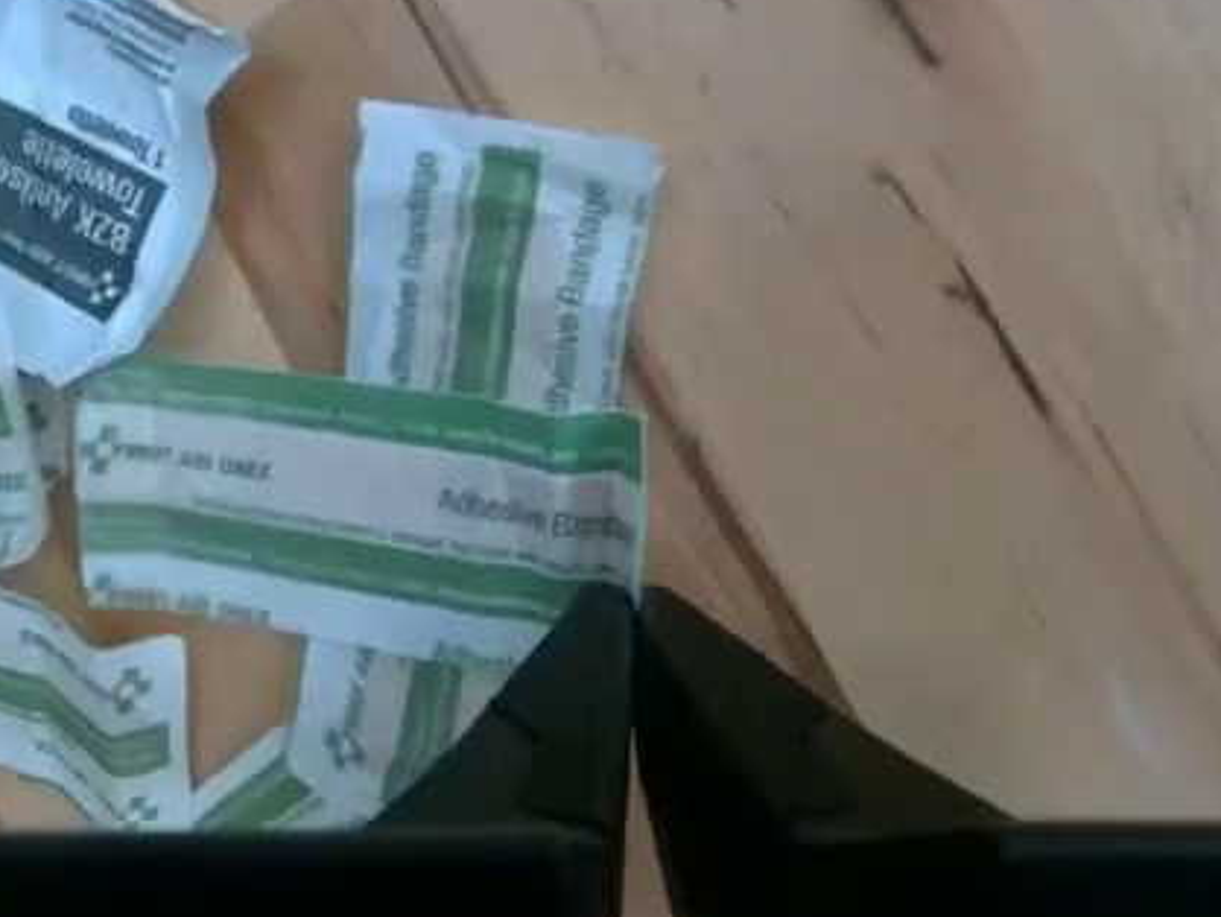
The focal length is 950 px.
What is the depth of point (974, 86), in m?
0.091
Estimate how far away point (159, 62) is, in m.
0.116
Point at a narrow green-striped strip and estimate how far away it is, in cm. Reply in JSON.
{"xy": [509, 165], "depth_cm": 10.6}
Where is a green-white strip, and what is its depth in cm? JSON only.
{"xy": [568, 445], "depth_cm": 10.8}
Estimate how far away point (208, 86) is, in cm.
11.4
